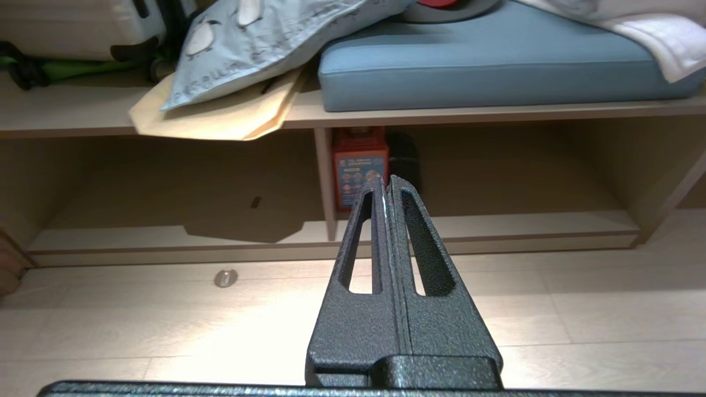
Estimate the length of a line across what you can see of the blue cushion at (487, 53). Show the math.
Actual size ≈ 57.7 cm
Edges: (321, 59), (644, 49)
Apparent size = √((644 - 321)² + (59 - 49)²) = 323 px
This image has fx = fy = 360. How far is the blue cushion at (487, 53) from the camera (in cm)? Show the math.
Distance from the camera = focal length · actual size / apparent size = 360 · 57.7 / 323 = 64.3 cm
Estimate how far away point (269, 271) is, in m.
0.942
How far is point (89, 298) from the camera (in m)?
0.900
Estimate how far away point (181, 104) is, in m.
0.666
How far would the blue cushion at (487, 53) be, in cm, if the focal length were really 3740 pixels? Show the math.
Distance from the camera = focal length · actual size / apparent size = 3740 · 57.7 / 323 = 668.1 cm
